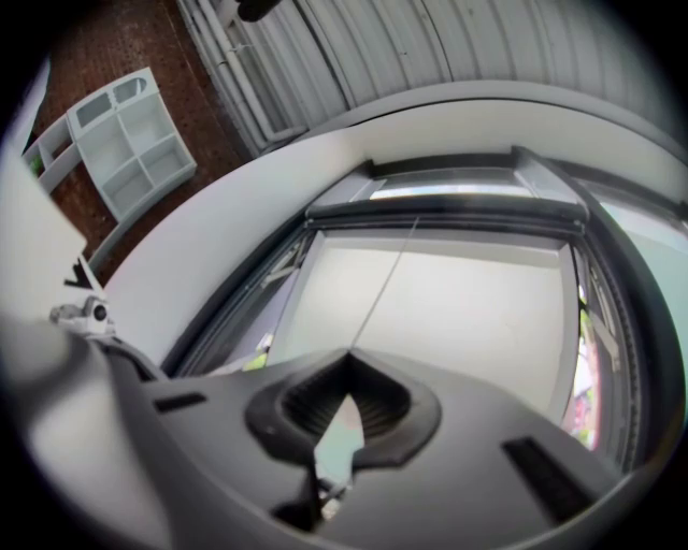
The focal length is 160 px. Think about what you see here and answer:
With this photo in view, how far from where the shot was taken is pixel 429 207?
35.0cm

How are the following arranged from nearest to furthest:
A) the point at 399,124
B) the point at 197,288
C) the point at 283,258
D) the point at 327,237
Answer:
1. the point at 197,288
2. the point at 283,258
3. the point at 327,237
4. the point at 399,124

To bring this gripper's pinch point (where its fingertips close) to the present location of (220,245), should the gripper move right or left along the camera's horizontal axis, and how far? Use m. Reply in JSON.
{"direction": "left", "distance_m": 0.367}

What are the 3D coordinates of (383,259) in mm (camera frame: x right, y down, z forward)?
(109, -33, 483)

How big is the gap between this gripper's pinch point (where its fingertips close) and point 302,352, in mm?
446

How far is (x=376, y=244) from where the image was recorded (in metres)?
0.515

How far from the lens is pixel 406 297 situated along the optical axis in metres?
0.400

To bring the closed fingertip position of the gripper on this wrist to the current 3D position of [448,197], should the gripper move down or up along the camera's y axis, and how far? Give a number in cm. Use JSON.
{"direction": "up", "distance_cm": 22.5}

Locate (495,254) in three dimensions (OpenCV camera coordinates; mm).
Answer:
(369, -41, 321)

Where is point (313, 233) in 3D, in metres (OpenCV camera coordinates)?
(-0.129, -0.140, 0.602)

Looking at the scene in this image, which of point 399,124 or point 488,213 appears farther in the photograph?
point 399,124

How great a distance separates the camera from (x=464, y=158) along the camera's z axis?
2.241 feet

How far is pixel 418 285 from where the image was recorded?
0.399 metres

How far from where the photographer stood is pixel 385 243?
1.638ft

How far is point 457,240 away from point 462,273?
8.6 cm

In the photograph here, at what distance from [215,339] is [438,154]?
1.311 metres

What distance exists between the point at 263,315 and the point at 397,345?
439mm

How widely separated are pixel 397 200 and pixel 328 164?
1.686 feet

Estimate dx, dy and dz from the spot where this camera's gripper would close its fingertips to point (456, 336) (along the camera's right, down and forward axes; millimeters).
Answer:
(249, 95, 200)

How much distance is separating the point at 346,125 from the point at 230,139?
1168 millimetres

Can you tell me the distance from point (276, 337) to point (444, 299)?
20.73 inches

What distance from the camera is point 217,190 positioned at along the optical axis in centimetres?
36.6

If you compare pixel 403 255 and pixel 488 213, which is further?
pixel 403 255

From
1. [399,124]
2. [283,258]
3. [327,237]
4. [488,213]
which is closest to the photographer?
[488,213]

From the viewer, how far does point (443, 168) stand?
0.761 meters

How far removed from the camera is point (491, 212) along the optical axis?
277 mm

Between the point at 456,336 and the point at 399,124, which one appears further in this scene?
the point at 399,124
